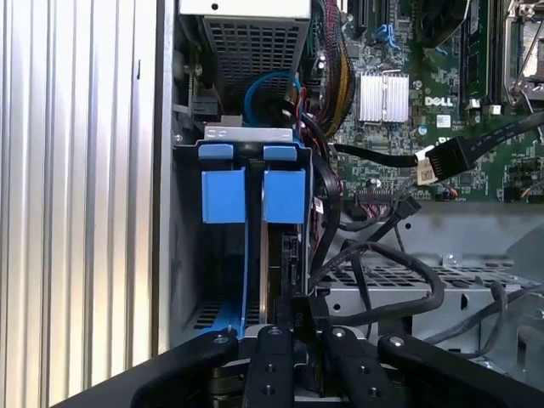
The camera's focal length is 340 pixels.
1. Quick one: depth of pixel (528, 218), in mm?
323
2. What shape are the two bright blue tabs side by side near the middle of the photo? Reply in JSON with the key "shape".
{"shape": "rectangular"}
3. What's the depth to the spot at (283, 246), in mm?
173
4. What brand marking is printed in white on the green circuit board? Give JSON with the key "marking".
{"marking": "DELL"}
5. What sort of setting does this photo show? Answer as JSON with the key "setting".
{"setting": "the inside of an open computer case, beside a ridged pale metallic surface"}
